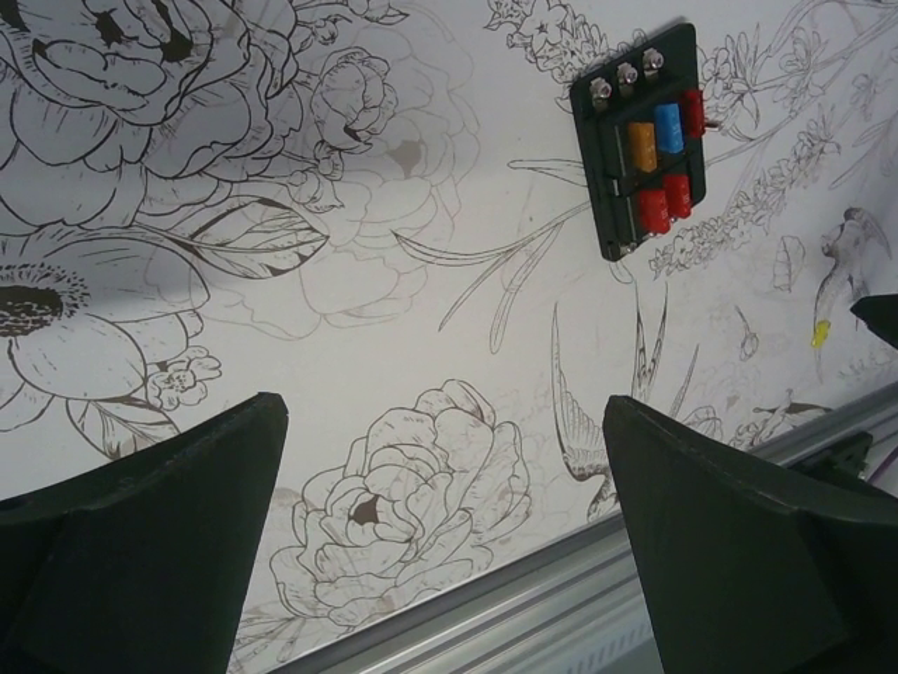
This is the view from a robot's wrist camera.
from the fingertips, is the blue fuse at (668, 129) under 33 cm away
A) Yes
B) No
Answer: A) Yes
does the gripper need to shift left to line up with the yellow fuse at (640, 129)
A) Yes
B) No
Answer: B) No
how far is the thin red fuse at (653, 202) off the gripper centerline, left or right?
A) 9.2 cm left
B) 9.2 cm right
Answer: B) 9.2 cm right
